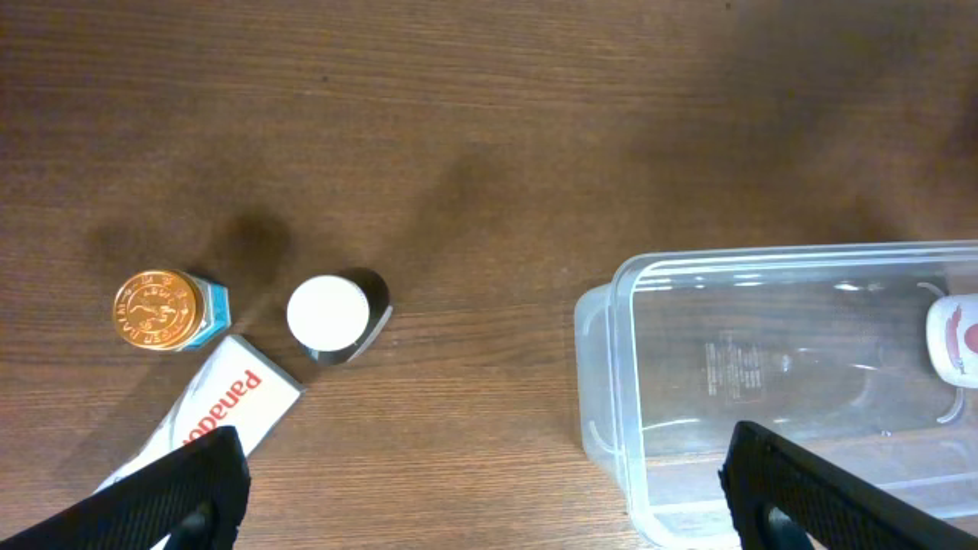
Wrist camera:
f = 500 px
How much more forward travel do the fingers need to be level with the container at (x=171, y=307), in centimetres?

14

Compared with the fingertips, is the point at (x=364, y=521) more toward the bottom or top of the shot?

bottom

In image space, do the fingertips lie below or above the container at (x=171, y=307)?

below

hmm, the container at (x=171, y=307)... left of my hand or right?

left

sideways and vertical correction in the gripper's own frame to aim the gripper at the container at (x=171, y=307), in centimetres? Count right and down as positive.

[-15, 5]

